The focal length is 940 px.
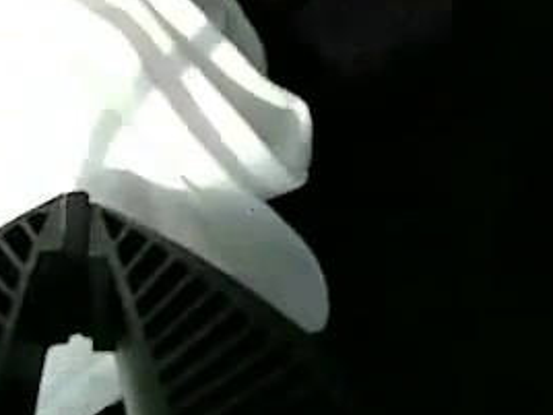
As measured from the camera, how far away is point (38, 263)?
119 millimetres

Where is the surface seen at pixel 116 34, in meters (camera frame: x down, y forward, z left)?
(-0.026, 0.136, 0.024)

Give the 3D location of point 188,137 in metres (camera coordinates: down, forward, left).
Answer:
(-0.011, 0.143, 0.013)

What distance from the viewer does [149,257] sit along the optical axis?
0.12m

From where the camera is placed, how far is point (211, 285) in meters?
0.11

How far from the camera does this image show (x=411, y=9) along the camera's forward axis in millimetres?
162

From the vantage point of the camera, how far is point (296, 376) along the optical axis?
0.10m

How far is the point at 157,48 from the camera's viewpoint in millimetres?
138

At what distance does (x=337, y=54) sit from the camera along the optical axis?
0.17 meters

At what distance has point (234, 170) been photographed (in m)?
0.14

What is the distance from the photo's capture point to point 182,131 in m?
0.14
